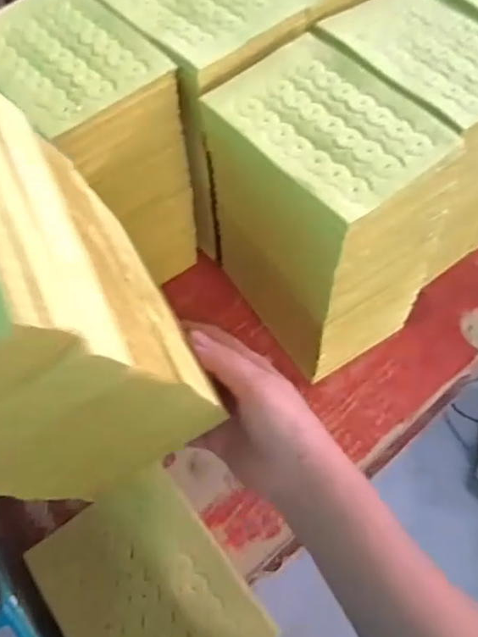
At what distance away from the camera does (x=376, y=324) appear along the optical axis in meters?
0.528

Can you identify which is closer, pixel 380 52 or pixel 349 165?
pixel 349 165

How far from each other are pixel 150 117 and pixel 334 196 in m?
0.166

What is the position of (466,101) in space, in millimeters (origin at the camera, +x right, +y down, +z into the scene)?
(169, -161, 413)

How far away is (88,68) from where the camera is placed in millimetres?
416

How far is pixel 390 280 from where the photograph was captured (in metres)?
0.470

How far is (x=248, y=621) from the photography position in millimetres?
411

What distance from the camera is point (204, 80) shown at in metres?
0.422

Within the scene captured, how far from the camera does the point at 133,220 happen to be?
1.669 ft

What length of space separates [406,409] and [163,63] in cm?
36.7

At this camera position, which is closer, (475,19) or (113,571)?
(113,571)

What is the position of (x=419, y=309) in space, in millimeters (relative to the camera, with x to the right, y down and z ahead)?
(187, -10, 582)

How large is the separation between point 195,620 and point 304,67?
42.1 centimetres

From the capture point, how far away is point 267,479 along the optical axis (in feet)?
1.230

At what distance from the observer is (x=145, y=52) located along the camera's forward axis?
1.382 feet

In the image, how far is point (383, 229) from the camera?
395 millimetres

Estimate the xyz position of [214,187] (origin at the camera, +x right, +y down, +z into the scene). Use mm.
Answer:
(-22, -119, 503)

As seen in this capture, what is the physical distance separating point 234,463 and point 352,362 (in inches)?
7.75

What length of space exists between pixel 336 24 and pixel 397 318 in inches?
10.56

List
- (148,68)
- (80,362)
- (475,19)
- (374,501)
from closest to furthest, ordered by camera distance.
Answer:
(80,362)
(374,501)
(148,68)
(475,19)

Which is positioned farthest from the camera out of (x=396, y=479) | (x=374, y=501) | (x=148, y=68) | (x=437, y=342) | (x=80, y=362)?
(x=396, y=479)

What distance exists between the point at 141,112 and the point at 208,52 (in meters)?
0.070

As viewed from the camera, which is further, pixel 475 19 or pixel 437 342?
pixel 437 342
